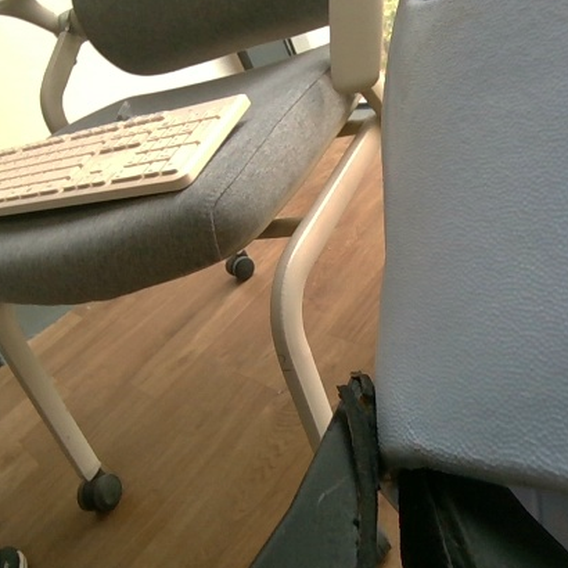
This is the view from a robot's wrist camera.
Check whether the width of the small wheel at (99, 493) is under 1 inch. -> Nope.
